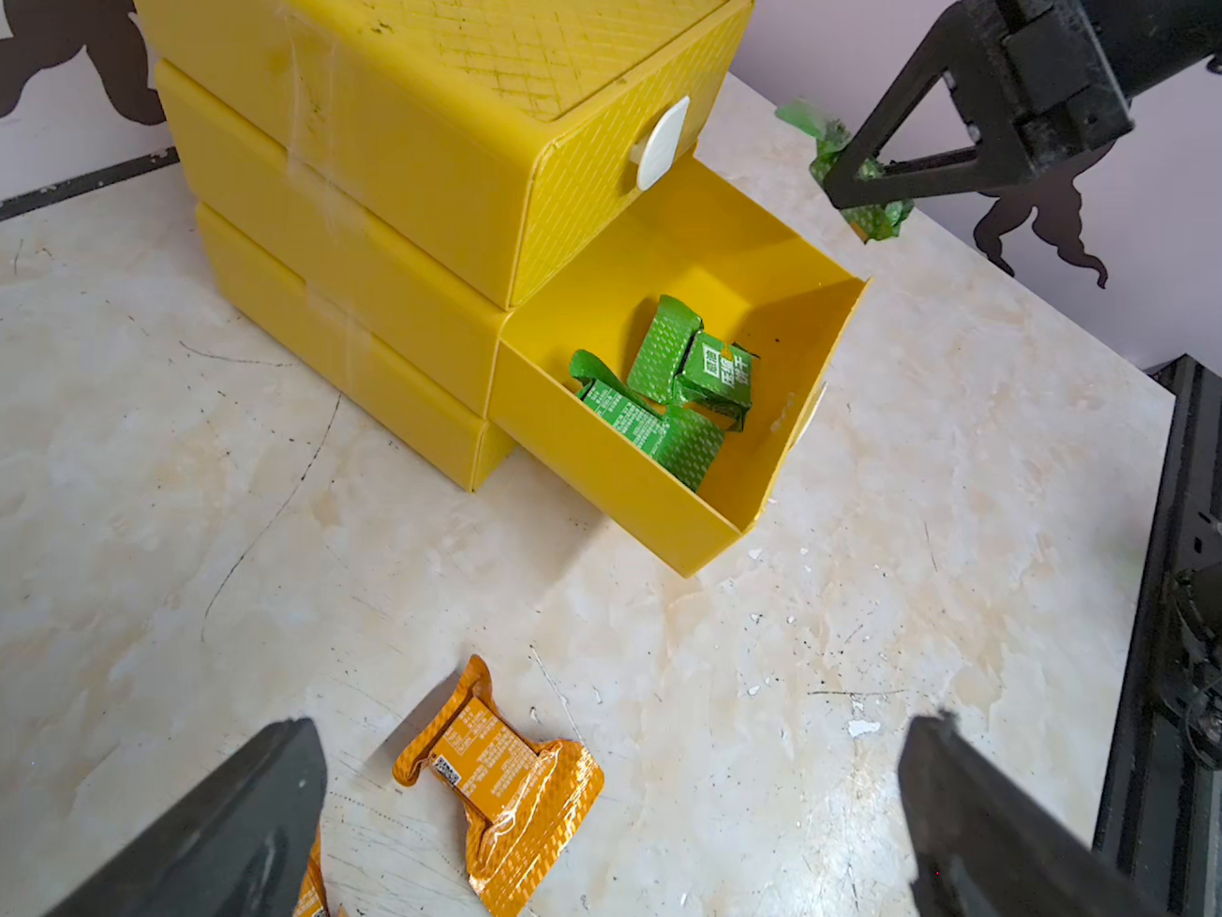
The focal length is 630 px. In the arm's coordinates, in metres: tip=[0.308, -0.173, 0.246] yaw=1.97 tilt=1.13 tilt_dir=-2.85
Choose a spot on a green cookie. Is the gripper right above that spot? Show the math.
Green cookie: pixel (878, 217)
Where the gripper would land: (480, 858)
Error right in the picture: about 0.146 m
Error up in the picture: about 0.225 m
Picture right, in the arm's axes = (cos(yaw), sin(yaw)) = (cos(1.97), sin(1.97)) = (-0.389, 0.921)
Picture up, in the arm's axes = (-sin(yaw), cos(yaw)) = (-0.921, -0.389)
Move = error right * picture right + error up * picture up = 0.146 * (-0.389, 0.921) + 0.225 * (-0.921, -0.389) = (-0.264, 0.047) m
Target = tip + move = (0.308, -0.173) + (-0.264, 0.047) = (0.044, -0.126) m
Distance to move = sqrt((-0.264)^2 + 0.047^2) = 0.268 m
Lined up (within 0.02 m)? 0.268 >= 0.02, so no
